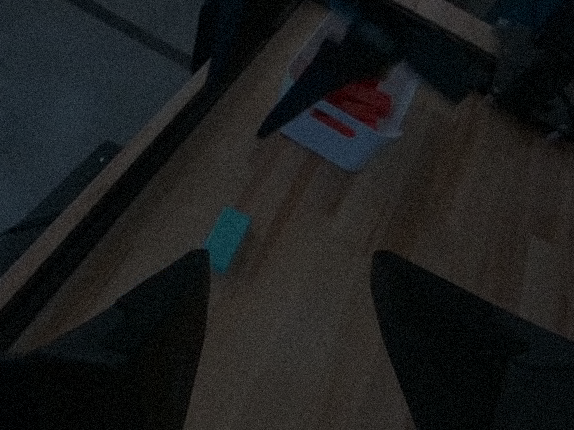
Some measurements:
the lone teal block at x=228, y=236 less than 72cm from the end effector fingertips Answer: yes
